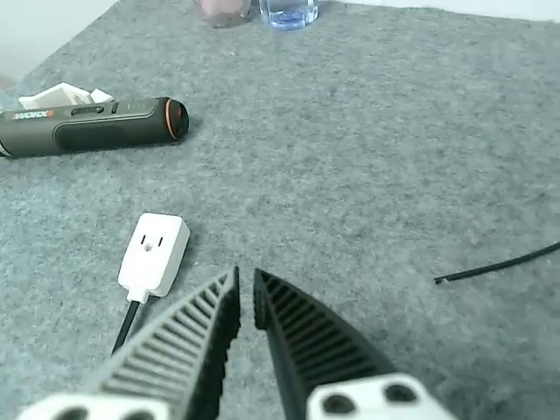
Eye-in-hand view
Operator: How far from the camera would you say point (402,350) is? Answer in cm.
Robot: 21.1 cm
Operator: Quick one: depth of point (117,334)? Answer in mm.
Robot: 237 mm
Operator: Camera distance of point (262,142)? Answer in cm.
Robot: 32.1 cm
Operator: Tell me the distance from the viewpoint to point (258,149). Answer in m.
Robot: 0.317 m
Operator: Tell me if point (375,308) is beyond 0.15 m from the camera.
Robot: yes
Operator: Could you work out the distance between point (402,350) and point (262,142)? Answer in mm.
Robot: 188 mm
